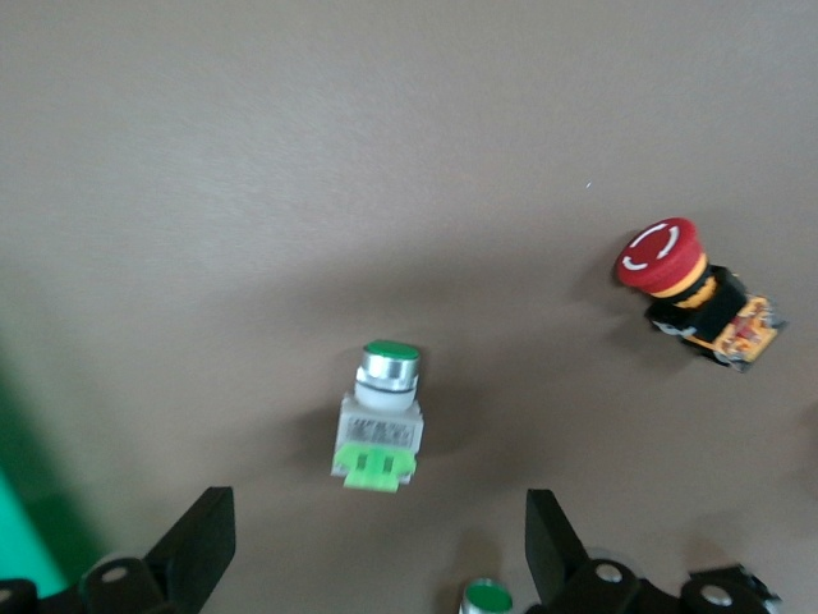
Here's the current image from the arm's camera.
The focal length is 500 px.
Teleop check — nudging the hand 9 centimeters forward, would it still be short of the green button near (380, 416)? Return a boolean.
False
In which direction and by how much should the end effector translate sideways to align with the green button near (380, 416) (cm)?
Approximately 0.4 centimeters left.
